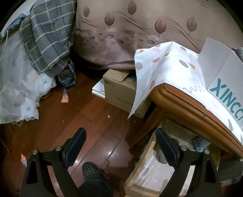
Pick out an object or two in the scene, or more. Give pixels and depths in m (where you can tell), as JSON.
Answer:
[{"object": "nightstand", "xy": [189, 106], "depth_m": 0.113}, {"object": "white box", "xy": [220, 68]}, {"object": "wooden floor", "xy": [60, 128], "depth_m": 0.534}, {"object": "bed", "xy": [136, 30], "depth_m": 0.359}, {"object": "cardboard box", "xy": [119, 89], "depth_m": 0.512}]

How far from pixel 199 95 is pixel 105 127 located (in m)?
0.54

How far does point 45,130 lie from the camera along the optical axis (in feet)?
1.66

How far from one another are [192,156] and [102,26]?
0.63 metres

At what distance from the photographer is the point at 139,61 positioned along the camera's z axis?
0.38 metres

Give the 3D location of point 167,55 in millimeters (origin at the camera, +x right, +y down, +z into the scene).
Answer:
(128, -132, 213)

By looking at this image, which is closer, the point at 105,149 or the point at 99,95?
the point at 105,149

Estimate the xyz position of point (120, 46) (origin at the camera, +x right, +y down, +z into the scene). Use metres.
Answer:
(-0.001, -0.337, 0.489)

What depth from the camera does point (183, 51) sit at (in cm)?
24.9

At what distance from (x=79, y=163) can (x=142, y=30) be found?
2.627 feet

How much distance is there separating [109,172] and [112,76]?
0.55m

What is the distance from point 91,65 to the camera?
706mm

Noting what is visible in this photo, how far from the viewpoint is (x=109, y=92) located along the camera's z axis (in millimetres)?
586

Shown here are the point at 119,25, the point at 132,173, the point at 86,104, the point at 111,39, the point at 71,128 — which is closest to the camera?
the point at 132,173

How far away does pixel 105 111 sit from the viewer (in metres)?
0.65

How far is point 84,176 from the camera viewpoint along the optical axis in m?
0.34

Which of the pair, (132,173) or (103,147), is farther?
(103,147)

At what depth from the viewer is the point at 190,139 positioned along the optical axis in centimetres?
28.9
